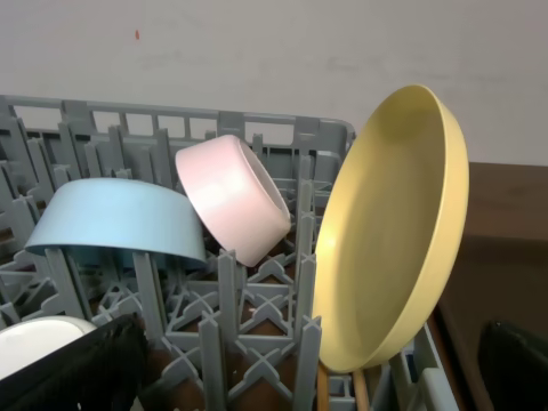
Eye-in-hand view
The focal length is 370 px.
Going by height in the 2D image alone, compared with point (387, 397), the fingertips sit higher.
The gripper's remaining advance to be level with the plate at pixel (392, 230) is 155 millimeters.
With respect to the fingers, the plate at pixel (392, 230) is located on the right.
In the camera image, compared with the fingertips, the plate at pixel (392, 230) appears higher.
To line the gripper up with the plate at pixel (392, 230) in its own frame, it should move 58 millimeters to the right and 57 millimeters down.
